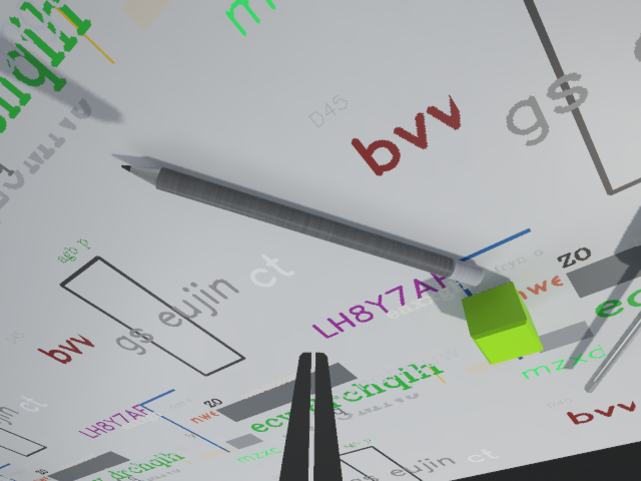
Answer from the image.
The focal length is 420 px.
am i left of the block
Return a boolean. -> True
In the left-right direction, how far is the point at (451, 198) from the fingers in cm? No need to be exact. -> Right by 5 cm
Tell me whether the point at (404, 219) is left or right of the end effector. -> Right
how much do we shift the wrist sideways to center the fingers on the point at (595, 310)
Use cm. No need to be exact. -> Right by 13 cm
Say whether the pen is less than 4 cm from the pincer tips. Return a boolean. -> False
